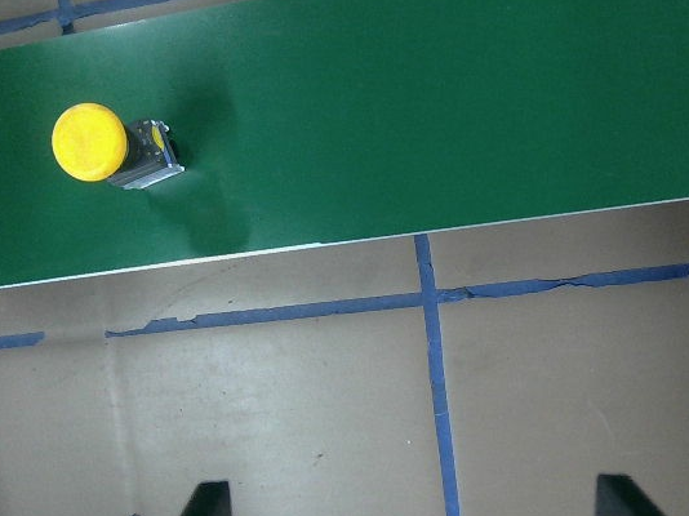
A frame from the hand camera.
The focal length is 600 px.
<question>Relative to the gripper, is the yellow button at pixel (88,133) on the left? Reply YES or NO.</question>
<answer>YES</answer>
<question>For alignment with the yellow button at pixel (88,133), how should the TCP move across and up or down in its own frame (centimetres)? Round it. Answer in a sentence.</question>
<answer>The in-plane displacement from the gripper axis to the yellow button at pixel (88,133) amounts to 15 centimetres left and 11 centimetres up.</answer>
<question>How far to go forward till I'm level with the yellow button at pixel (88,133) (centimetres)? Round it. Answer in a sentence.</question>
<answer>Moving straight along its axis, the tool tip reaches the level of the yellow button at pixel (88,133) after 15 centimetres.</answer>
